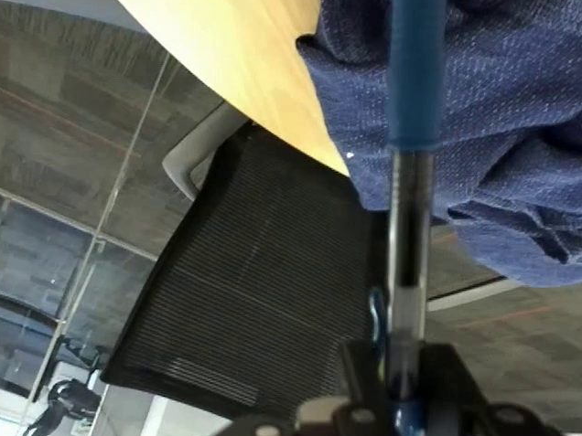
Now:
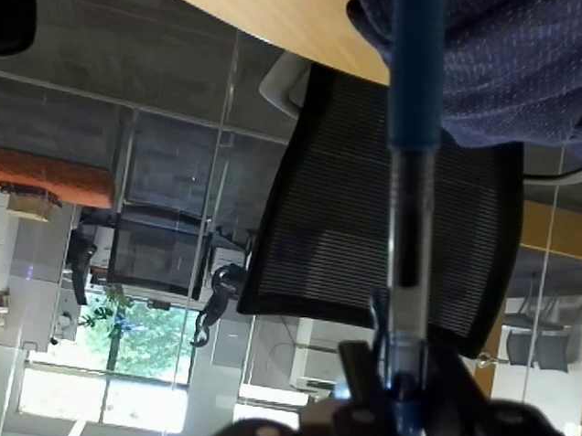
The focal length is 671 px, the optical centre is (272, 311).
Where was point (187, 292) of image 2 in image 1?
[26, 392]
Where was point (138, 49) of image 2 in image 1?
[25, 139]
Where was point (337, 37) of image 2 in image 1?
[270, 89]
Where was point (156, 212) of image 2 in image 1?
[7, 304]
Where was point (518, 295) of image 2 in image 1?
out of view
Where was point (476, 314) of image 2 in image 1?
hidden
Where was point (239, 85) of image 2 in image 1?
[123, 190]
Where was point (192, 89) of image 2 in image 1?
[72, 189]
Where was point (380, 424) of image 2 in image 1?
on the gripper
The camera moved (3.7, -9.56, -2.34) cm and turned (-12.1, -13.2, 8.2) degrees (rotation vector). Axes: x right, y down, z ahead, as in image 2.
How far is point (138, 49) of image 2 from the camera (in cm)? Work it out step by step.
Same point in image 1: (25, 139)
Lens distortion: small
Corrected for the turn = (25, 139) rotated by (12.1, 13.2, -8.2) degrees = (146, 21)
Parallax in y = 21 - 49 = -28 px
Pixels from centre = 21 - 311 = -290 px
Depth = (focal length * move down - pixels from centre * move ahead) / parallax = (671 * (-9.56) - (-290) * (-2.34)) / (-28) = (-6414.76 - 678.6) / (-28) = -7093.36 / (-28) = 253.3 cm
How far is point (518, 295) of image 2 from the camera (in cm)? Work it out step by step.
Same point in image 1: out of view, so can't triangulate
Depth: about 426.2 cm
